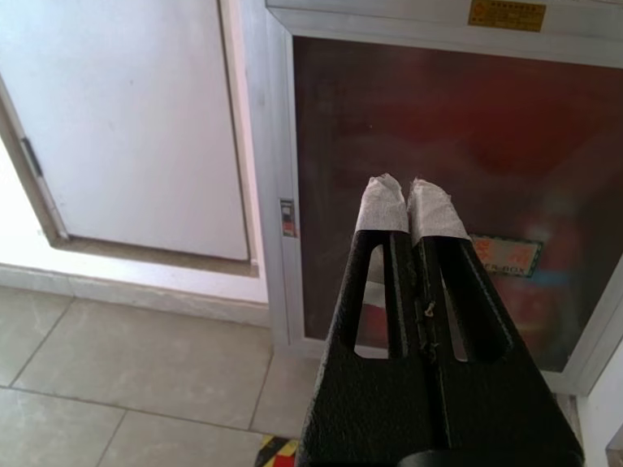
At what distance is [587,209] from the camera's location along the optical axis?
0.80m

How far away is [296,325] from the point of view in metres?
1.15

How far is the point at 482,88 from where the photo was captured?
713 millimetres

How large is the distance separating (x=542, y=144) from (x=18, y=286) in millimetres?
1466

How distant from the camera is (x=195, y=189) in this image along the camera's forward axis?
1257mm

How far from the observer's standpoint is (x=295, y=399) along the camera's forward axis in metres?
1.31

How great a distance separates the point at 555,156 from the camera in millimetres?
755

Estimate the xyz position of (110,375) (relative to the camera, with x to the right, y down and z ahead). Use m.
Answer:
(-0.494, 0.353, 1.382)

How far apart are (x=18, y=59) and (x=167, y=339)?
747mm

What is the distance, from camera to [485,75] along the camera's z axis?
70.1cm

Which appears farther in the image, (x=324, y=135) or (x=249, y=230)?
(x=249, y=230)

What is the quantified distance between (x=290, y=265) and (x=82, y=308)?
0.79 metres

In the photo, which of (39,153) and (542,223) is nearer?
(542,223)

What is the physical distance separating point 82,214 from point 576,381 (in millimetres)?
1232

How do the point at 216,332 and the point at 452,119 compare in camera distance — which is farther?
the point at 216,332

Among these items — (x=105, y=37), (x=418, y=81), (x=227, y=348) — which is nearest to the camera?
(x=418, y=81)

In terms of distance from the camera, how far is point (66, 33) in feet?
3.48

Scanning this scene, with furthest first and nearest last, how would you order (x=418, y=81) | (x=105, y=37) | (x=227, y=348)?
1. (x=227, y=348)
2. (x=105, y=37)
3. (x=418, y=81)

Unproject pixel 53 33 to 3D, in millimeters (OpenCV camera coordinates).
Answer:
(-498, -389, 1069)

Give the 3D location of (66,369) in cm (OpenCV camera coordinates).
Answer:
(-60.8, 34.1, 139.8)

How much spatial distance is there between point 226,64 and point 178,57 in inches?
3.76

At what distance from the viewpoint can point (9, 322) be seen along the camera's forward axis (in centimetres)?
151.0

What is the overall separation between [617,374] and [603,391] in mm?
71
